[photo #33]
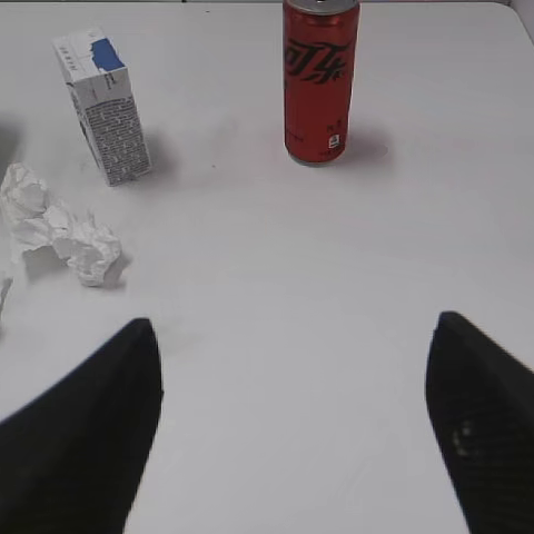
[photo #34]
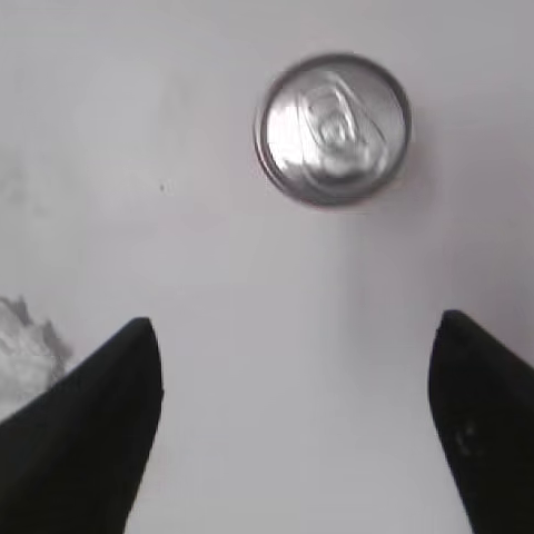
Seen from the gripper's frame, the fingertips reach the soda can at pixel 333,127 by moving 0.014 m right, 0.034 m up and 0.085 m forward.
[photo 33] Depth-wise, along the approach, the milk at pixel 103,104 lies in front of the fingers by 0.315 m.
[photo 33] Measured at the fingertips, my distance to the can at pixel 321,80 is 0.326 m.
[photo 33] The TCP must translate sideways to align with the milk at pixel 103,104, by 0.136 m left.
